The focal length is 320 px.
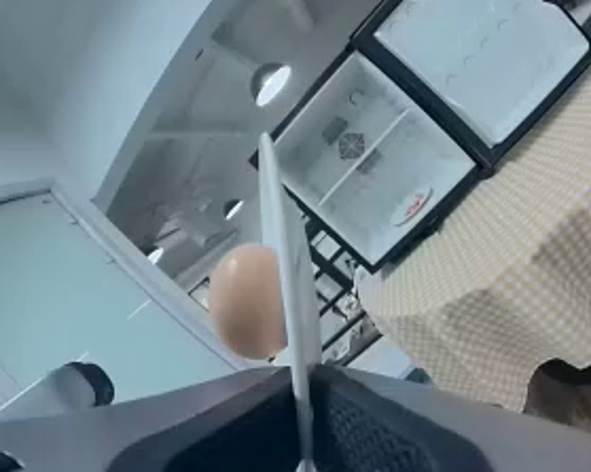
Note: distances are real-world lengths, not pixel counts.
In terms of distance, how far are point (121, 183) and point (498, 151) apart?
7.146 ft

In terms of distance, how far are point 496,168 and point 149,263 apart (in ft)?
6.221

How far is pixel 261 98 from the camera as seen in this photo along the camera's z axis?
3093 millimetres

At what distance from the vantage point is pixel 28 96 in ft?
6.677

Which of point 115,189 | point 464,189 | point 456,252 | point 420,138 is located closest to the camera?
point 456,252

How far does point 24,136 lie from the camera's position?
1.978m

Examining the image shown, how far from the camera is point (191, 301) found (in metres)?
1.892

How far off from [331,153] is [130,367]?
1.402 metres

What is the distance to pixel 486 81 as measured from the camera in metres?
0.594

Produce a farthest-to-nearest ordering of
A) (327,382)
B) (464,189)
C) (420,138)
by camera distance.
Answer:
(420,138), (464,189), (327,382)

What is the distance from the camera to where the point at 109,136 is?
74.18 inches

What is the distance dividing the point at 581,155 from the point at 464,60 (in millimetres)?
339

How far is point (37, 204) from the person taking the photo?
5.721 ft

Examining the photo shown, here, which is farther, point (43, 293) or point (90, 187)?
point (90, 187)

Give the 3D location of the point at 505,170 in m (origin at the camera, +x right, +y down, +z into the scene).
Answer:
(0.472, -0.144, 0.627)

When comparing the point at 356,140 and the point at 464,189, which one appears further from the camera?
the point at 356,140

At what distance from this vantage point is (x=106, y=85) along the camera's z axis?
1.800 metres

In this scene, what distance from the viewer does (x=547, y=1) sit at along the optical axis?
0.482 meters

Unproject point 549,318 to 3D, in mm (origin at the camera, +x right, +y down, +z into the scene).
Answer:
(405, 138, 422)

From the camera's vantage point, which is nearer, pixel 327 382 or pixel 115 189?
pixel 327 382

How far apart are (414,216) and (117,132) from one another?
1899 mm

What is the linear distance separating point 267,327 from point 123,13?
2.344 m

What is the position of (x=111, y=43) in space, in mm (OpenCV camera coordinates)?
(-1209, -1230, 1711)
